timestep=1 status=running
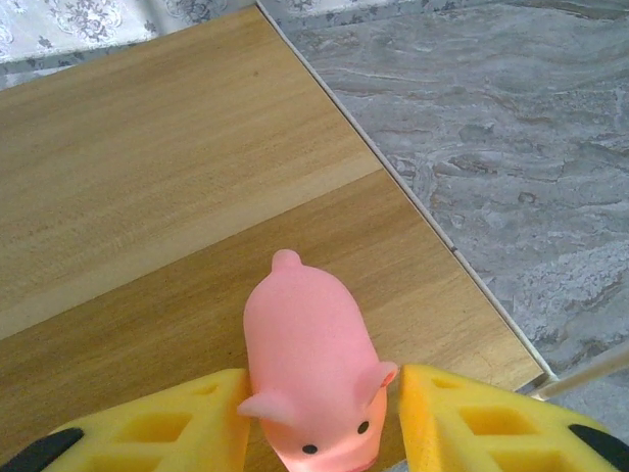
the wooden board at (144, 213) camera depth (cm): 14
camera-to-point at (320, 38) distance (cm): 44
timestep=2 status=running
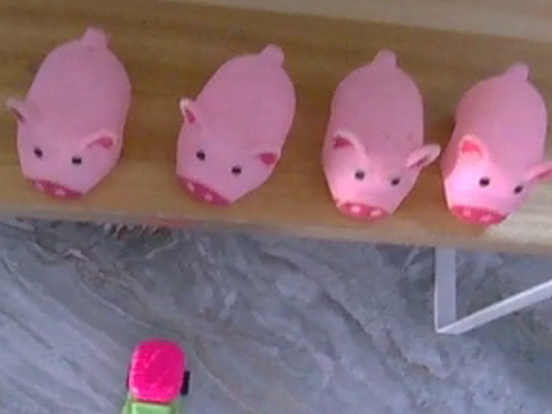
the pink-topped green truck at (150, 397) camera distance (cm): 34
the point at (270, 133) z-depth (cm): 23
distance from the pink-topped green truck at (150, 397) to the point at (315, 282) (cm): 11
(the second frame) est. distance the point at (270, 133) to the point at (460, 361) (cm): 23
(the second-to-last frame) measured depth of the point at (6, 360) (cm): 11
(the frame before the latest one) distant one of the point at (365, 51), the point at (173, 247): point at (365, 51)
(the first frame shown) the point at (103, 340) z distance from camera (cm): 11
